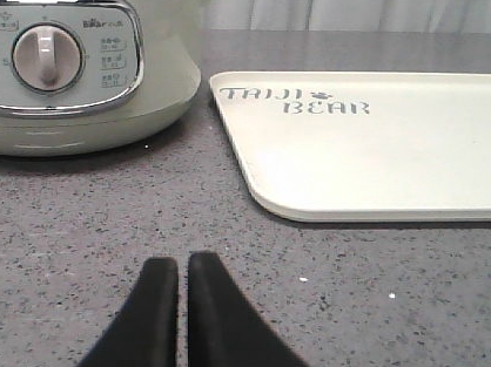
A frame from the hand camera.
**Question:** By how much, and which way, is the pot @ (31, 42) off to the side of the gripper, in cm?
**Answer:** Around 8.3 centimetres to the left.

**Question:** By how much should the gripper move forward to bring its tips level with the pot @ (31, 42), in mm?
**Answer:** It's 242 millimetres.

